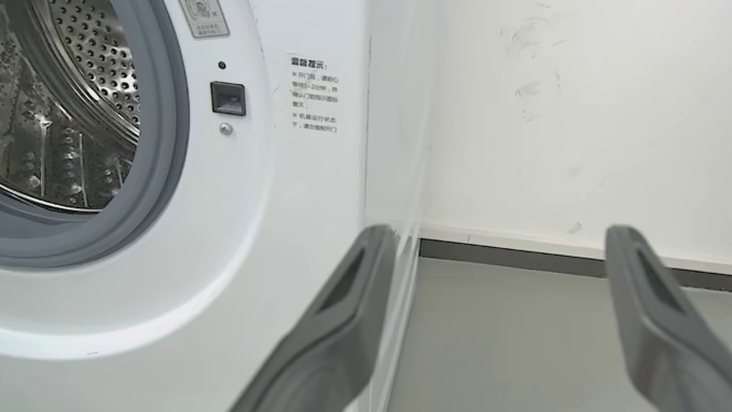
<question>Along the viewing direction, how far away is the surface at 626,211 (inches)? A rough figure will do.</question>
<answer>Approximately 38 in</answer>
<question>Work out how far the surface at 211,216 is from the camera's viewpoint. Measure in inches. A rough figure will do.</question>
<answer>Approximately 18 in</answer>
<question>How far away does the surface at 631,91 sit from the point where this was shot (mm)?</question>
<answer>Approximately 873 mm</answer>
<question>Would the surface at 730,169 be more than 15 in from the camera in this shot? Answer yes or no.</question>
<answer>Yes</answer>
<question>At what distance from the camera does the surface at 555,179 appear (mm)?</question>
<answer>Approximately 972 mm</answer>
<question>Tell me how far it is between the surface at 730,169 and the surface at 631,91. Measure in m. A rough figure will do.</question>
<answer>Approximately 0.26 m</answer>
